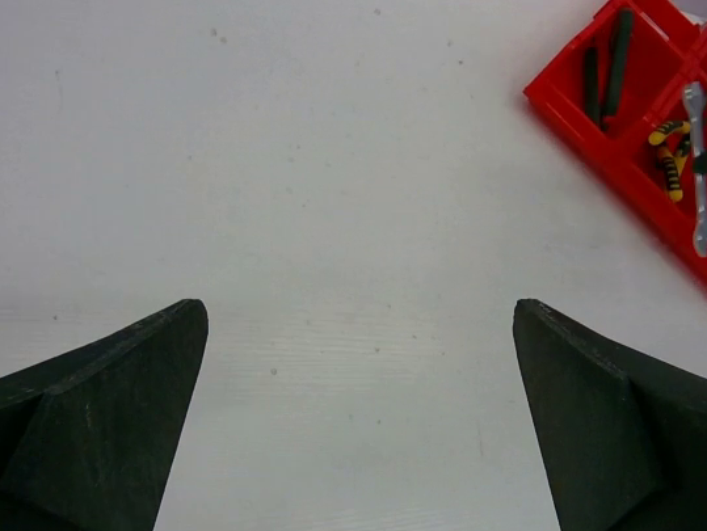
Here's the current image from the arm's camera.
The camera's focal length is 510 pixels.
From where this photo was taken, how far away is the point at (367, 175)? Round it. 47 centimetres
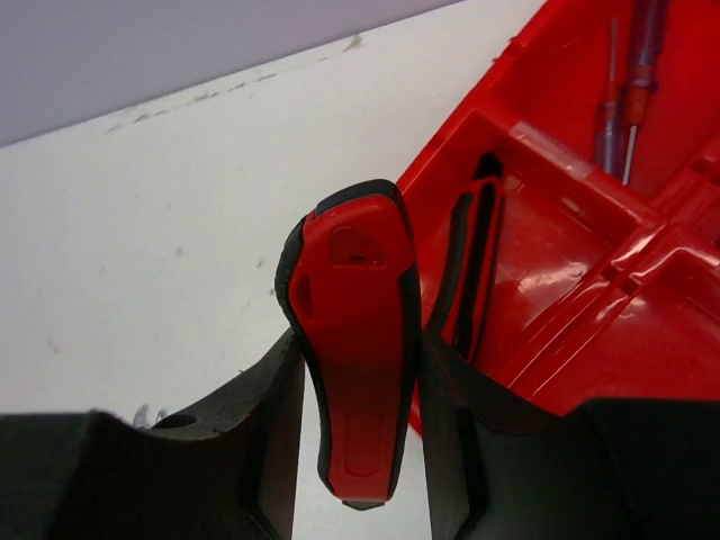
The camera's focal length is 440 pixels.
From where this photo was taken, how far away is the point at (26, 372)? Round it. 45 centimetres
